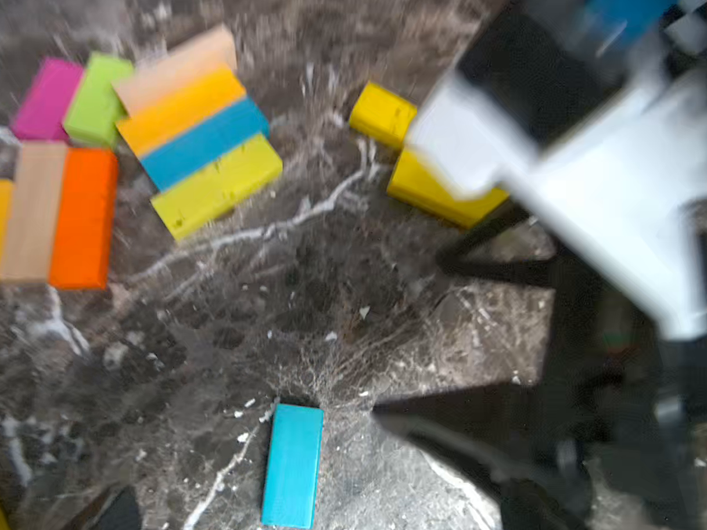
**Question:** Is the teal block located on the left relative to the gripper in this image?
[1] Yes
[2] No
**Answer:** [1]

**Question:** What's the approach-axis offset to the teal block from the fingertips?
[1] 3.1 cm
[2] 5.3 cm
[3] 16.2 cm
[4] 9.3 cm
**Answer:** [4]

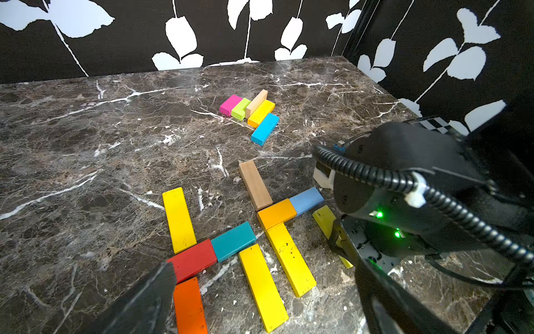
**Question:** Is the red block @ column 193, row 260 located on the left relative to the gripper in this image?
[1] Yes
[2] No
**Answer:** [1]

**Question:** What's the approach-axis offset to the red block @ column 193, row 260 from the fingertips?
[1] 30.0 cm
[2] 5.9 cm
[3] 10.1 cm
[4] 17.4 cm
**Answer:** [3]

